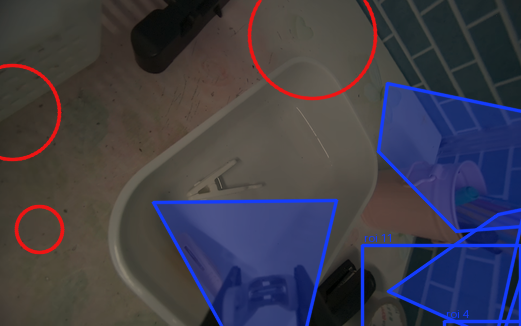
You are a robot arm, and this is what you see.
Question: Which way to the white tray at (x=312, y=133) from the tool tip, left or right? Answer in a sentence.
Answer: In the photo, the white tray at (x=312, y=133) is found to the right of the gripper.

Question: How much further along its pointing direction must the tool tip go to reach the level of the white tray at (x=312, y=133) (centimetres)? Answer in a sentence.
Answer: Along the tool axis, the white tray at (x=312, y=133) sits beyond the tool tip by 18.1 centimeters.

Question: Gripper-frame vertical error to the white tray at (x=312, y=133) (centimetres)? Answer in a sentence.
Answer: The up/down offset of the white tray at (x=312, y=133) from the tool axis, in the tool frame, is 1.8 centimeters up.

